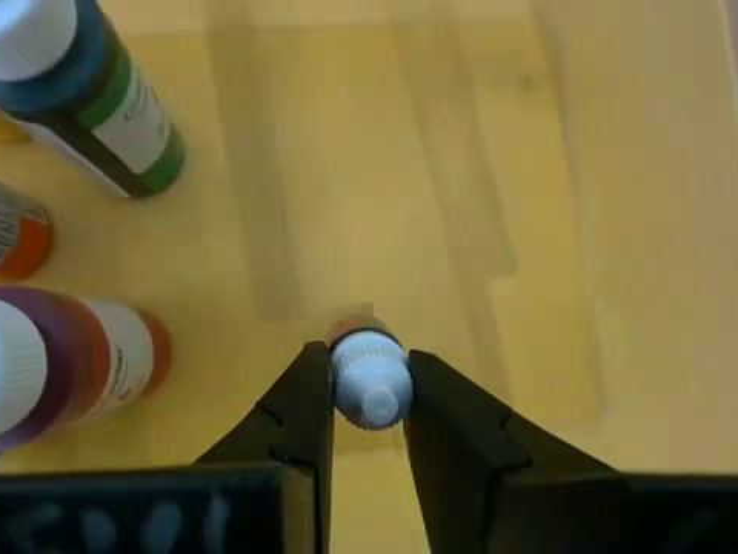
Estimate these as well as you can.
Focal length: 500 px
Can you tell how far the spot at 176,231 is from the camera? I need it in centimeters. Just the number. 18.0
How far off is the spot at 566,351 from whoever took this picture? I need it in centimeters. Just the number. 19.2
Tell me the distance from the viewpoint to the tiny white-capped vial near 368,379. I need it in centimeters. Just the number. 8.9
Is the spot at 286,320 nearer the camera than the spot at 368,393, or is it the reverse? spot at 368,393
As seen in the photo, which lies farther from the camera: the spot at 457,383 or the spot at 635,254? spot at 635,254
